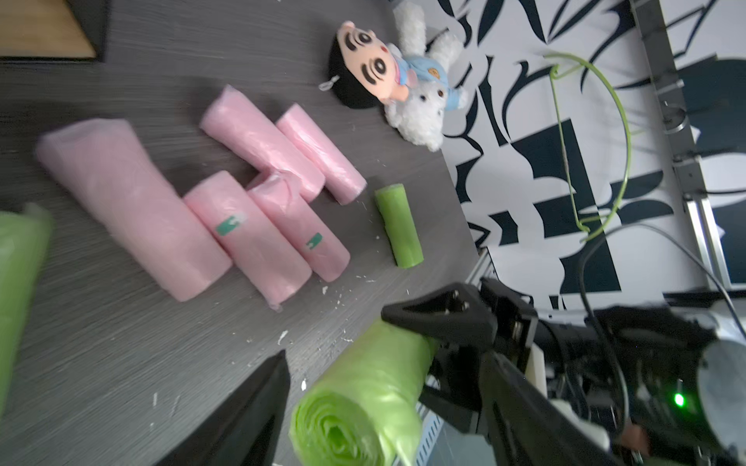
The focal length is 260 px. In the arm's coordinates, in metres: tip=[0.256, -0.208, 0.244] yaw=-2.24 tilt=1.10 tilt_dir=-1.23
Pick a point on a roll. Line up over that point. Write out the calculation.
Roll: pixel (363, 396)
Going straight down, the gripper lands at: (202, 351)
Gap right in the picture ~ 0.014 m
Gap up in the picture ~ -0.012 m
Picture right, in the arm's axes = (cos(yaw), sin(yaw)) = (cos(-2.24), sin(-2.24)) = (-0.620, -0.784)
Picture up, in the arm's axes = (-sin(yaw), cos(yaw)) = (0.784, -0.620)
Move = gap right * picture right + gap up * picture up = 0.014 * (-0.620, -0.784) + (-0.012) * (0.784, -0.620) = (-0.018, -0.004) m
Goal = tip + move = (0.256, -0.208) + (-0.018, -0.004) = (0.238, -0.212) m
Length of the move = sqrt((-0.018)**2 + (-0.004)**2) = 0.018 m
Already lined up (within 0.02 m)? 0.018 < 0.02, so yes
